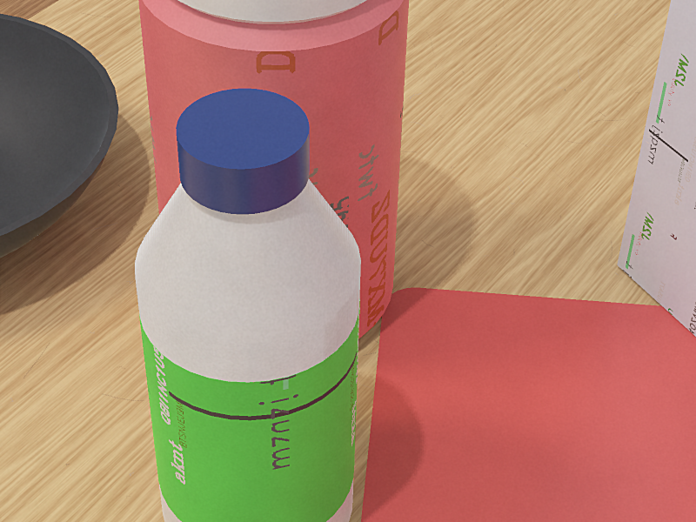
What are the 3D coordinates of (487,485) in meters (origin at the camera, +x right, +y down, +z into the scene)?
(0.041, 0.066, 0.410)

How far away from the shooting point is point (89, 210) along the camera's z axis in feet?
1.634

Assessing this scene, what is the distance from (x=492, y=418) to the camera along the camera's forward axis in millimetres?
429

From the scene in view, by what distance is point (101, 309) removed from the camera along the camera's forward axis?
0.462 meters

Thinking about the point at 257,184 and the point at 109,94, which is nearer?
the point at 257,184

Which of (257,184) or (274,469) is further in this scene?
(274,469)

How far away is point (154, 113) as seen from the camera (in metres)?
0.398

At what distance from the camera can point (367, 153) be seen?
0.395 m

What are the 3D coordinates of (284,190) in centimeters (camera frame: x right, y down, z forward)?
(-1.4, -1.6, 31.2)

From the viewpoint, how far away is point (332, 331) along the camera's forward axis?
0.333 meters

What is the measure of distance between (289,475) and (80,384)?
0.106 metres

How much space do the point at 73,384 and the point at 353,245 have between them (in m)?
0.135

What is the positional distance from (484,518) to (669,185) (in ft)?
0.400

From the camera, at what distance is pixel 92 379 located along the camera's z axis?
0.438 metres

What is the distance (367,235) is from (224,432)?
0.096 metres

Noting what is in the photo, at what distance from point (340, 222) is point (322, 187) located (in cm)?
5.2

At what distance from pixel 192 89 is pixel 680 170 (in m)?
0.157

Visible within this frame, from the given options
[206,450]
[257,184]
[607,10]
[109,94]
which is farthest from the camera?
[607,10]

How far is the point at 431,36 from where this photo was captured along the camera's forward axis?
0.584m

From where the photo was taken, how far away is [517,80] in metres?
0.562

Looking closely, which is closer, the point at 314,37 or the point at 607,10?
the point at 314,37

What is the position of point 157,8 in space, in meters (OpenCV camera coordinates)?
(-0.051, -0.067, 0.370)

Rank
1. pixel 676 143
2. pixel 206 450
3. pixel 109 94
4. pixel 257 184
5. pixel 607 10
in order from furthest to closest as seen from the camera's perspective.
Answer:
pixel 607 10, pixel 109 94, pixel 676 143, pixel 206 450, pixel 257 184
